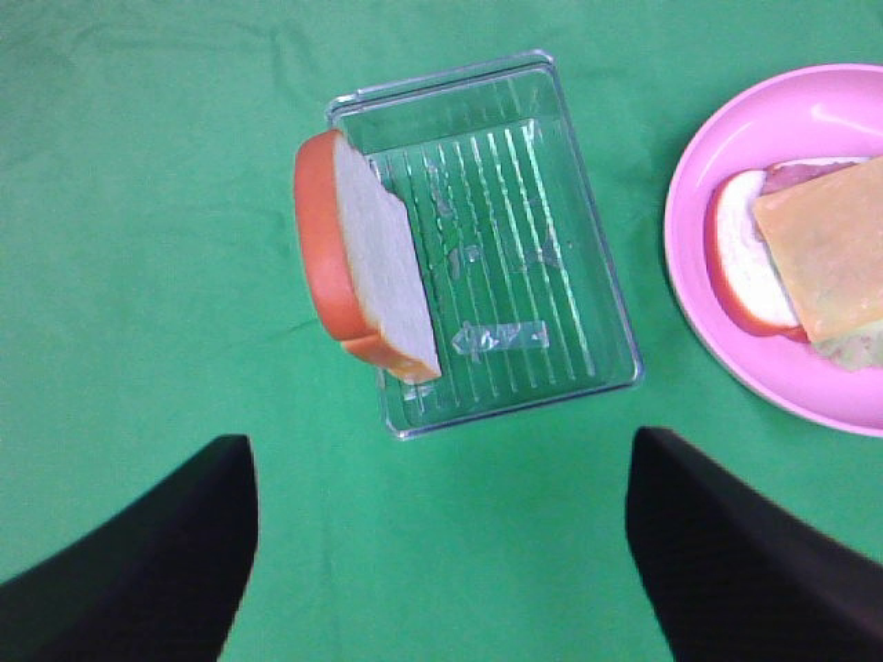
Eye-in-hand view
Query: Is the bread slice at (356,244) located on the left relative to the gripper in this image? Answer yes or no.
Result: yes
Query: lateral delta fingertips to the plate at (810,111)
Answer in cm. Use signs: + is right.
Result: 22.3
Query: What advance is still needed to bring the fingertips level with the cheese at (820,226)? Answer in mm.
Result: 253
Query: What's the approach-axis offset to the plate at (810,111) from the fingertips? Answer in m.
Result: 0.313
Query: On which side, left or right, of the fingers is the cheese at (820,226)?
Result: right
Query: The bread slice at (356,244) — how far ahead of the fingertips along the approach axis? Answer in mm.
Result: 177
